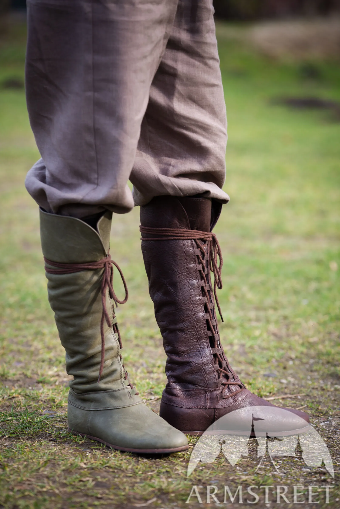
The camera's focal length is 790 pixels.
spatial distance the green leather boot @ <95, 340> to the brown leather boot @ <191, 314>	0.6 ft.
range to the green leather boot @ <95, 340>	4.2 ft.
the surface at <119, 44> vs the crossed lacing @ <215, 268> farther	The crossed lacing @ <215, 268>.
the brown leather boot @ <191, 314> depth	4.4 ft.
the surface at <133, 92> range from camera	4.0 ft.
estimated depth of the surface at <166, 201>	4.4 ft.
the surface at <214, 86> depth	4.4 ft.
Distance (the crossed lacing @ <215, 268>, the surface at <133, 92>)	1.2 ft.
